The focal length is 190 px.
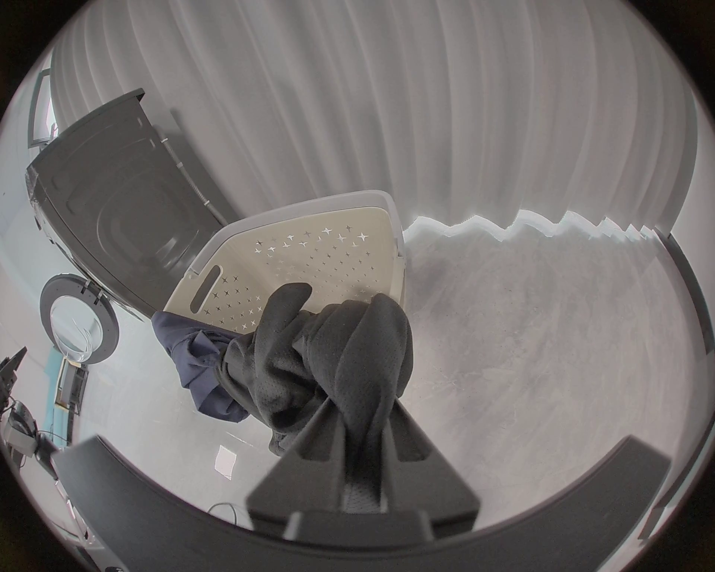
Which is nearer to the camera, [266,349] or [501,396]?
[266,349]

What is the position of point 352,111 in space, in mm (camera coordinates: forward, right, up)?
(424, -13, 479)

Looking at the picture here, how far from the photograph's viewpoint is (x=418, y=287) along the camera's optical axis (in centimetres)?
56.4

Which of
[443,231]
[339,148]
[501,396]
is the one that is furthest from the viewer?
[443,231]

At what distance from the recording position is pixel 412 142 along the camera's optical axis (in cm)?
45.3

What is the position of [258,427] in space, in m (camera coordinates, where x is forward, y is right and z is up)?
(0.419, -0.268, -0.385)

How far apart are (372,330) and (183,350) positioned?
0.236m

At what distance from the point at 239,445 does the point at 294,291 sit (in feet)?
1.885

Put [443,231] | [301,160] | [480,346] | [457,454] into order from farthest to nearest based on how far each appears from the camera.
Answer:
[443,231], [301,160], [480,346], [457,454]

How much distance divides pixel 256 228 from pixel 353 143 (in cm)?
38.5

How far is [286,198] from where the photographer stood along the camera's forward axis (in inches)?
26.12

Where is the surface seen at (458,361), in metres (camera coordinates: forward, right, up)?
(0.409, 0.238, -0.179)

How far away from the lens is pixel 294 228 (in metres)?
0.339

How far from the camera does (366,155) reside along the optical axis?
512mm

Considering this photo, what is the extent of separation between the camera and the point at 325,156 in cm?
50.5

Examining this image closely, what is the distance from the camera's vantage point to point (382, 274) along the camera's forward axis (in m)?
0.393

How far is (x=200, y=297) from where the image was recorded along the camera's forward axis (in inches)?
12.41

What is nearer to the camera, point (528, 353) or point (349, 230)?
point (349, 230)

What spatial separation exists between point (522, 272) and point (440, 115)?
1.681ft

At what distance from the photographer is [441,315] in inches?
19.37

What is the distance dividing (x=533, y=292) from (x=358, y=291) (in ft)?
1.659

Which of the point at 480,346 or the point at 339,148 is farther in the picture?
the point at 339,148

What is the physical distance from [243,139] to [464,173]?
2.255 feet
